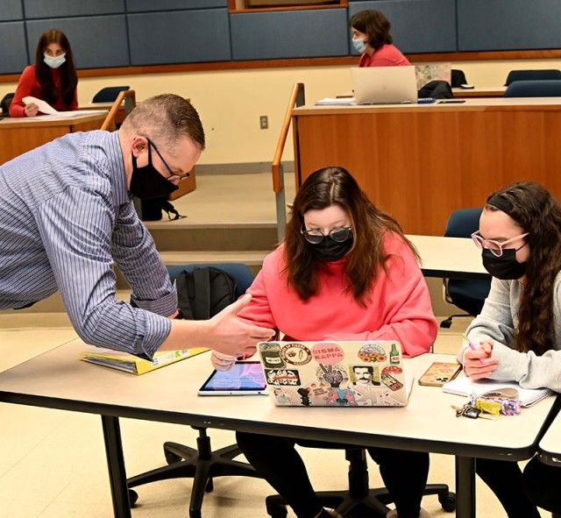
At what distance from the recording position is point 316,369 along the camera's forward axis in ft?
7.30

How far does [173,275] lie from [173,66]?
5.49 meters

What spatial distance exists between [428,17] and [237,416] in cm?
644

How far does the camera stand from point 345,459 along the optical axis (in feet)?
11.0

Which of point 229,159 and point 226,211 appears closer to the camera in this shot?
point 226,211

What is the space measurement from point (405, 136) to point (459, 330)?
3.92 feet

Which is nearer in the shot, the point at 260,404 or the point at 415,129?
the point at 260,404

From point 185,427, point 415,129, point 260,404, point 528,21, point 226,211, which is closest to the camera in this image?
point 260,404

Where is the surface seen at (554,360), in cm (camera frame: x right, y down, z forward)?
(69, 26, 228)

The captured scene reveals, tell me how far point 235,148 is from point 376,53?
8.71ft

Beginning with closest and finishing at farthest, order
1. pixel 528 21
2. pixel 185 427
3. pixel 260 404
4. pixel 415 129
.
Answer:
pixel 260 404
pixel 185 427
pixel 415 129
pixel 528 21

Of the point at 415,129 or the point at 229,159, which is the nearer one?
the point at 415,129

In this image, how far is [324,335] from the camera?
9.14 feet

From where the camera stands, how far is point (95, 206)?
7.33 feet

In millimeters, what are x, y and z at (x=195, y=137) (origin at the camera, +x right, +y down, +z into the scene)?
(-225, -324, 2393)

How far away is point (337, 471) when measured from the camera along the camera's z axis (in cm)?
344

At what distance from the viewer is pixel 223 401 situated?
2404 millimetres

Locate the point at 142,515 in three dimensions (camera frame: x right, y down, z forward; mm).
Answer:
(-493, 917, 3215)

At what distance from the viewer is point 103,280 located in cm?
220

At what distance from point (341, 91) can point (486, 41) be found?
136 centimetres

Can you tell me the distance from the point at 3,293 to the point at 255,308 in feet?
2.72

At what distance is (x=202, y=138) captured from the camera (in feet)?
7.95

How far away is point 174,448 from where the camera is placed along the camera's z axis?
3461mm
